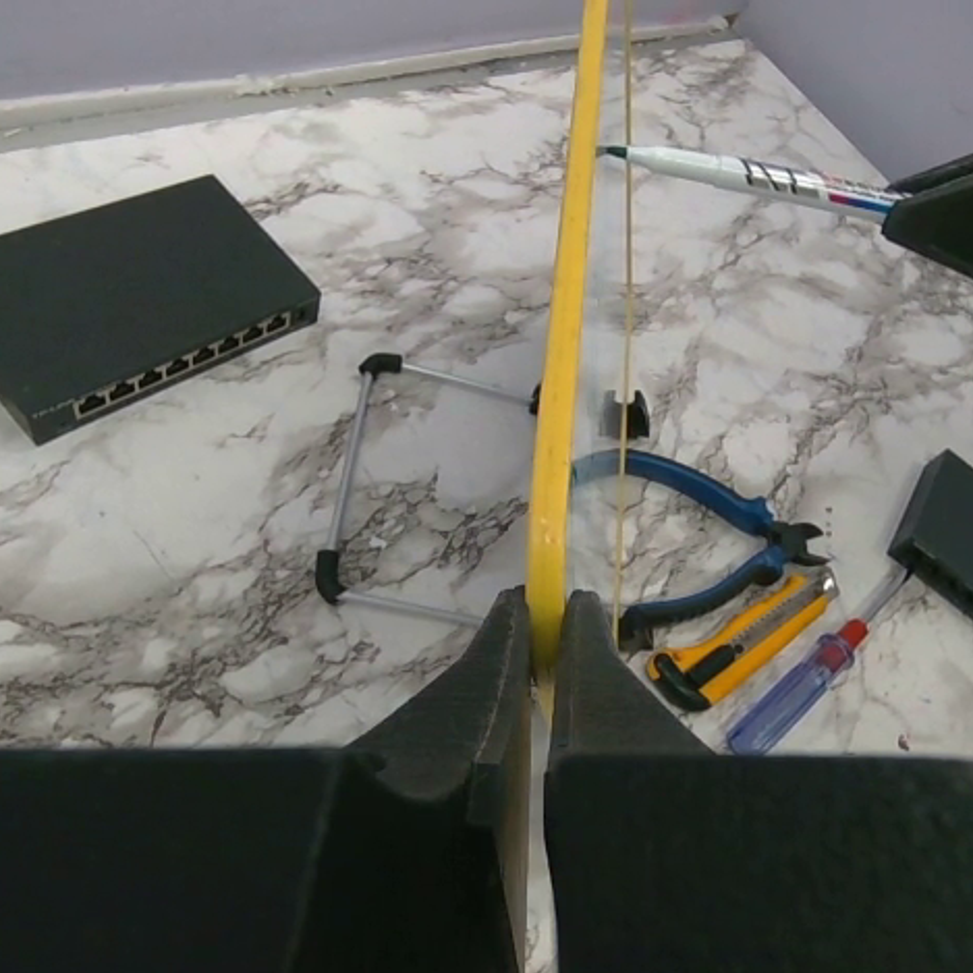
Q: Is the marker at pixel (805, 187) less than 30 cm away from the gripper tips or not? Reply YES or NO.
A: YES
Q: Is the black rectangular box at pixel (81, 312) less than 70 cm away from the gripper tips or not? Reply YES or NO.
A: YES
